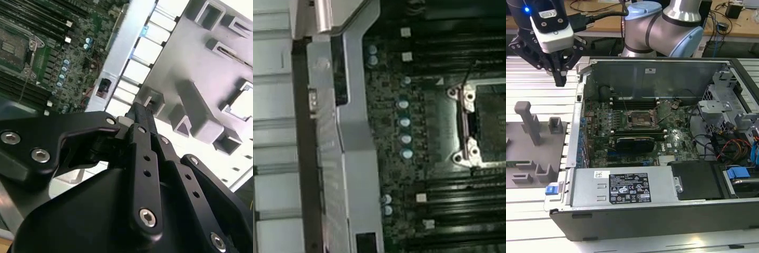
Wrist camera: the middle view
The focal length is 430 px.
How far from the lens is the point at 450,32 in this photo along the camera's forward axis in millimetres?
387

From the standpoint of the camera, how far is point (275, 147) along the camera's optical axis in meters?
0.365

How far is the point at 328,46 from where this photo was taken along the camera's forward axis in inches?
8.98

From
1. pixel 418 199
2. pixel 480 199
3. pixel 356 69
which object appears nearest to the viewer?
pixel 356 69

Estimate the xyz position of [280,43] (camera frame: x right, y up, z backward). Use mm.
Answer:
(-87, 73, -373)

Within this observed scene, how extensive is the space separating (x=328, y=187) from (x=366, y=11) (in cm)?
12.1

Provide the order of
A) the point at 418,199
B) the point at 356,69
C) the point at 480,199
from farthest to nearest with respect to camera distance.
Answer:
1. the point at 480,199
2. the point at 418,199
3. the point at 356,69

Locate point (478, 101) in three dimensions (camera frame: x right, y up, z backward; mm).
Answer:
(82, 21, -385)

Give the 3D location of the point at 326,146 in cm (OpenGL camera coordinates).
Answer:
(-3.6, -1.3, -28.7)

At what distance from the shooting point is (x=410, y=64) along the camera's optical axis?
1.217 feet

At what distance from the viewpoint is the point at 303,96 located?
0.354m

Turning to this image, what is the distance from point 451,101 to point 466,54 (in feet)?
0.138

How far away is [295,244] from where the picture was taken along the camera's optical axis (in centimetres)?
36.2

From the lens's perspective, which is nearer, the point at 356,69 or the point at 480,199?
the point at 356,69

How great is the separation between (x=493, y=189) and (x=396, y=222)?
8.7 centimetres

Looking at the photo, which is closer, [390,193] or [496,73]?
[390,193]

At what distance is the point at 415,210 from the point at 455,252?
5.0cm

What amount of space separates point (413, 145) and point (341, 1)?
18.0cm

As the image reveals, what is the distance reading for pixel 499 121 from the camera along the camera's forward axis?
15.27 inches

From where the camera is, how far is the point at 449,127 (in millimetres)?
380

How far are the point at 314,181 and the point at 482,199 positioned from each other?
0.143m

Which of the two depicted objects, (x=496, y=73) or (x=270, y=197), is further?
(x=496, y=73)

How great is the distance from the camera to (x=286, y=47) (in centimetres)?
37.4
